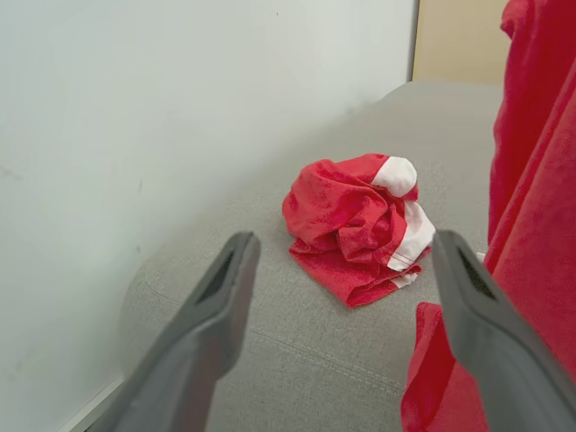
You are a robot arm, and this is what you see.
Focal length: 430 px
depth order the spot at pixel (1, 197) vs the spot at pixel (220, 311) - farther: The spot at pixel (1, 197).
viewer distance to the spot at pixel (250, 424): 42.3 cm.
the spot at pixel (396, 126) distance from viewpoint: 76.8 cm.
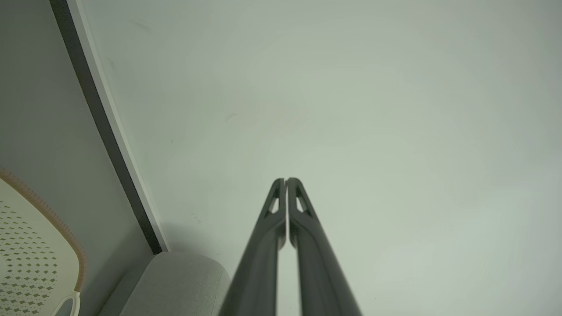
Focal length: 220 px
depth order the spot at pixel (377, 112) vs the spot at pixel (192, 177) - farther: The spot at pixel (192, 177).
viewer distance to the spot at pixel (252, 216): 74.0 cm.
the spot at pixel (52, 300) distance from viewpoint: 33.9 cm.
